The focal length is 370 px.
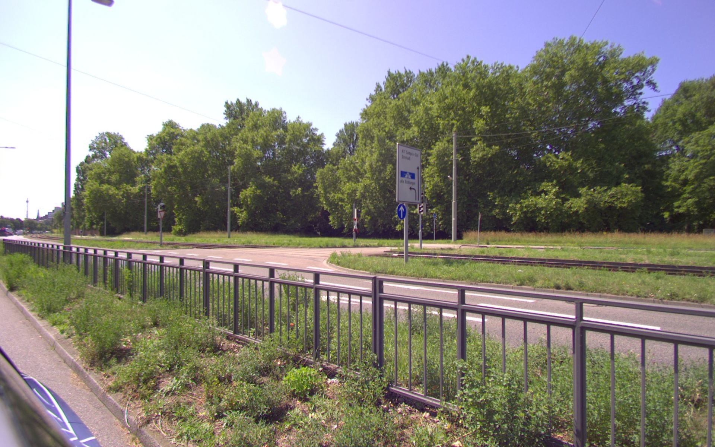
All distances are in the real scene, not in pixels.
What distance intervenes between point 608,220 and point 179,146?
7124 cm

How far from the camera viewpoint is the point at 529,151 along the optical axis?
43.3 meters

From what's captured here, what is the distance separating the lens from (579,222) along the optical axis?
125ft

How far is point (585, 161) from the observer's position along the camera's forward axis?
1618 inches

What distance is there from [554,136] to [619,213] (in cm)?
1047

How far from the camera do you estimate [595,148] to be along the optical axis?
135 feet

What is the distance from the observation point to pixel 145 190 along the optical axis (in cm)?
7075

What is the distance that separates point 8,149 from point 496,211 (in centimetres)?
4699

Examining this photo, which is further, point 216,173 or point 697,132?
point 216,173

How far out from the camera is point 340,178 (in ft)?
177

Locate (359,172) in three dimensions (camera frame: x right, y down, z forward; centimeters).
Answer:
(108, -733, 5628)

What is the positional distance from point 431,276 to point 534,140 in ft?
127

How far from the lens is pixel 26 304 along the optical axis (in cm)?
690

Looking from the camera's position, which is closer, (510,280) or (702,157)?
(510,280)

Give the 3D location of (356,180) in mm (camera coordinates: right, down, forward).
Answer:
(777, -6394, 58682)

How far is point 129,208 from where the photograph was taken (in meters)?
79.2

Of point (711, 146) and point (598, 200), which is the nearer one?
point (598, 200)

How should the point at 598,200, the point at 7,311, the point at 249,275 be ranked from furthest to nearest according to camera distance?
the point at 598,200
the point at 249,275
the point at 7,311

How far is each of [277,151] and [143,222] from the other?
94.5ft

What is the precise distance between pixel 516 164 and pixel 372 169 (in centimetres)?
1834

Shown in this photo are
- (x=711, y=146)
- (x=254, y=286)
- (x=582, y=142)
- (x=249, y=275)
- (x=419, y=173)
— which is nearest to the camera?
(x=254, y=286)

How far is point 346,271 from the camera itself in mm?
14562

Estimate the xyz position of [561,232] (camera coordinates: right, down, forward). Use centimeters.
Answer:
(2193, 109, 3896)
